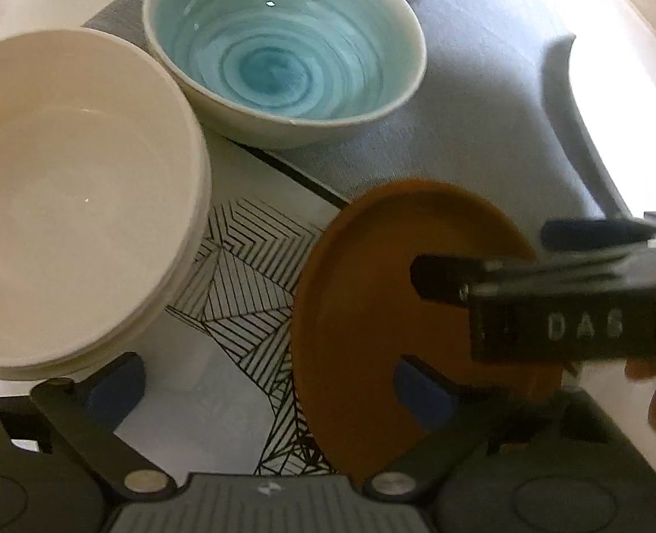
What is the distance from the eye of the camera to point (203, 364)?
0.152m

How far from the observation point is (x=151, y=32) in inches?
4.88

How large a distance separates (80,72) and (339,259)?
5.08 inches

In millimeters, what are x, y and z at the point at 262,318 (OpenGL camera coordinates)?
(-26, -20, -162)

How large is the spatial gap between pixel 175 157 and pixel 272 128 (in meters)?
0.035

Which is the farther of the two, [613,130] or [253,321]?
[613,130]

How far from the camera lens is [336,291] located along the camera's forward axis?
0.172 m

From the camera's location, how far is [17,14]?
155mm

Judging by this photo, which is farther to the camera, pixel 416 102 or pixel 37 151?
pixel 416 102

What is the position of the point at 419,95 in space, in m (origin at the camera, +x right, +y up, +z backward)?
(0.052, 0.092, -0.211)

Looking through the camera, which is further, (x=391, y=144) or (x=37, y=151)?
(x=391, y=144)

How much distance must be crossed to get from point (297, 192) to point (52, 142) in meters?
0.109

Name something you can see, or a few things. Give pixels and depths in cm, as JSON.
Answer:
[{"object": "patterned sheet", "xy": [249, 265], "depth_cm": 16.6}, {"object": "cream bowl", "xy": [39, 236], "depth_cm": 13.5}]

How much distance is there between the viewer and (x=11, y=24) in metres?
0.153

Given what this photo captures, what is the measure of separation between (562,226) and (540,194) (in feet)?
0.090

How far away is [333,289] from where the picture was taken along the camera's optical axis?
0.565 ft

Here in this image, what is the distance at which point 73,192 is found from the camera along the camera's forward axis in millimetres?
143

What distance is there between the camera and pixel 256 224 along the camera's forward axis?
17.1cm
